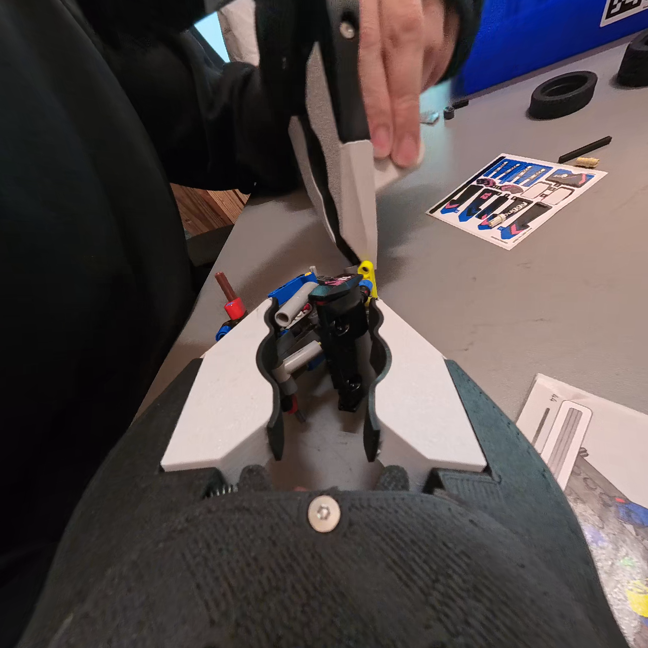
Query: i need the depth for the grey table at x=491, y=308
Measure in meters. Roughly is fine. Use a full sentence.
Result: The grey table at x=491, y=308 appears at a camera distance of 0.16 meters.
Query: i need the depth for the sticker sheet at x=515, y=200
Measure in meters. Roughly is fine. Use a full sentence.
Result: The sticker sheet at x=515, y=200 appears at a camera distance of 0.20 meters.
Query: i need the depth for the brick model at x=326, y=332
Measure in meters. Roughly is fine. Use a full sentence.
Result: The brick model at x=326, y=332 appears at a camera distance of 0.12 meters.
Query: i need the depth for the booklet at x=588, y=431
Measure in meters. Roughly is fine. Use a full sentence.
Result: The booklet at x=588, y=431 appears at a camera distance of 0.11 meters.
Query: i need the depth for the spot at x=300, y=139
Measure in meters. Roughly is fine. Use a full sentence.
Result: The spot at x=300, y=139 appears at a camera distance of 0.16 meters.
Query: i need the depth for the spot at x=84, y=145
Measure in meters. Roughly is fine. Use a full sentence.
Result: The spot at x=84, y=145 appears at a camera distance of 0.23 meters.
